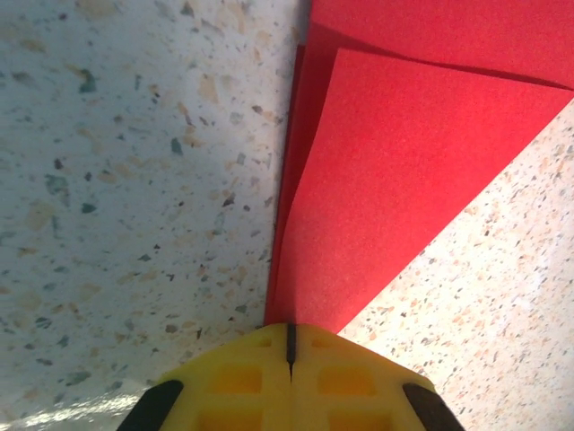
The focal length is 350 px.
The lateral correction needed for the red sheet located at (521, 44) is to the right.
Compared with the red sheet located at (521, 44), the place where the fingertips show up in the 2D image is lower.
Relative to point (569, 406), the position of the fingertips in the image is higher.
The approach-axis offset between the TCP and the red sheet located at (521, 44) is 1.5 in.
